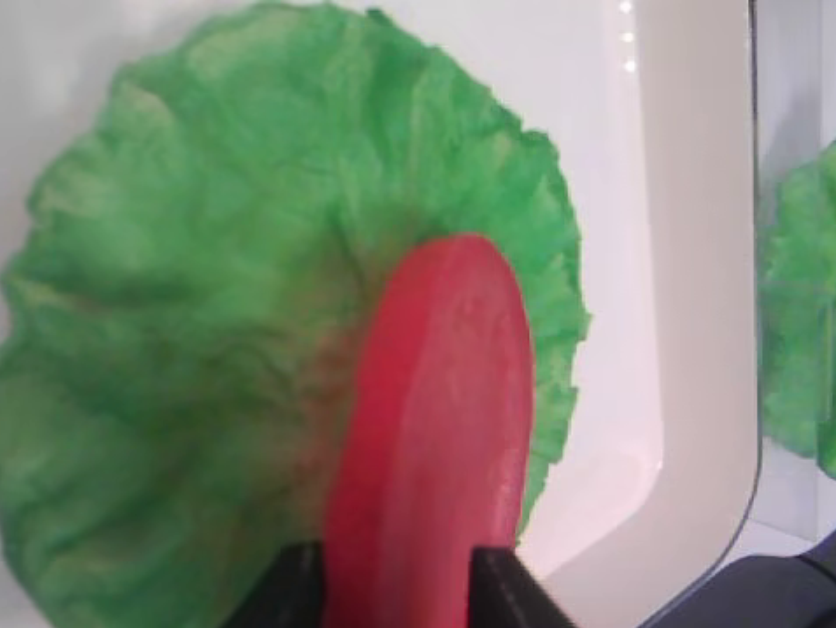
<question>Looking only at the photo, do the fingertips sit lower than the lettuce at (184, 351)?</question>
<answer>Yes.</answer>
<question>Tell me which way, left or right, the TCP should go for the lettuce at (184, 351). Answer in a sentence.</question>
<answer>From the hand's current position, the lettuce at (184, 351) is to the left.</answer>
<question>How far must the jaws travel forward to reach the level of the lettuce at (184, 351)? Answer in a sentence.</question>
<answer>The forward distance from the fingertips along the tool axis to the lettuce at (184, 351) is 0.018 meters.</answer>
